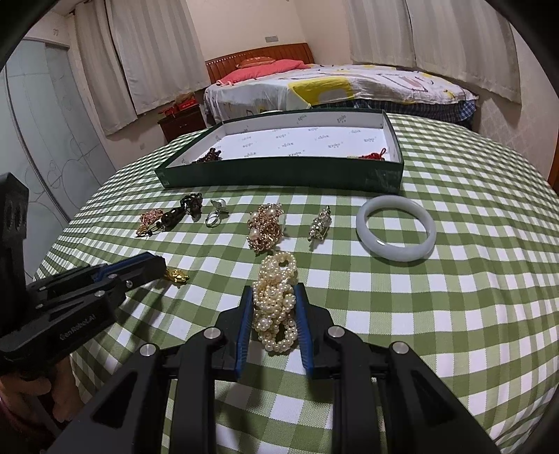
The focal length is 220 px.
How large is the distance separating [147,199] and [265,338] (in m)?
0.295

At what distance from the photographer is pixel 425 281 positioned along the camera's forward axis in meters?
0.114

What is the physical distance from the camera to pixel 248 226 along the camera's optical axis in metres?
0.186

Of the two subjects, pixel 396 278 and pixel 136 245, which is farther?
pixel 136 245

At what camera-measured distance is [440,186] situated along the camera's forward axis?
0.565 feet

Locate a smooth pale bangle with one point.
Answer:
[396,232]

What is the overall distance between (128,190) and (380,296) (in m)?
0.452

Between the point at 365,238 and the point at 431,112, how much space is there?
3.413 feet

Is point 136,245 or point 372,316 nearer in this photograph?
point 372,316

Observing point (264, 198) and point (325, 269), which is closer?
point (325, 269)

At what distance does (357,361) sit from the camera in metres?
0.059

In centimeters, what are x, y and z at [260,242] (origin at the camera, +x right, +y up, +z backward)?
(-0.9, -0.2, -16.4)

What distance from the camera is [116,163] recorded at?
199.4cm

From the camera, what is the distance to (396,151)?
185 mm

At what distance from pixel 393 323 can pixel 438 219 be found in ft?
0.355

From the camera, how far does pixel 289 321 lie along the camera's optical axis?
0.111m

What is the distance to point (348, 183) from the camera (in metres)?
0.191

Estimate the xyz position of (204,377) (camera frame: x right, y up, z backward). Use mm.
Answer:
(-21, -43, -54)

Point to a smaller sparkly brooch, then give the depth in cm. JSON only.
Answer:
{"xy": [319, 224], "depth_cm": 16.4}
